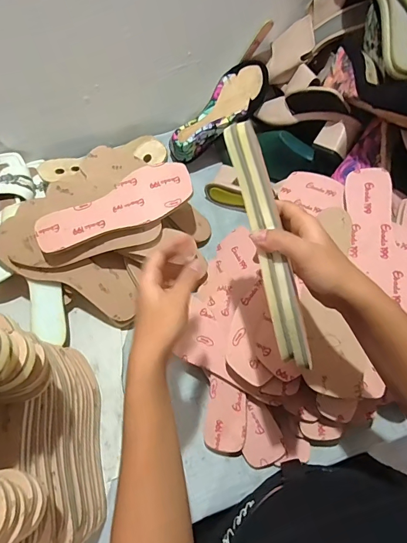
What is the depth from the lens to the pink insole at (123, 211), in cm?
56.0
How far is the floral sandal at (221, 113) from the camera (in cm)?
69.0
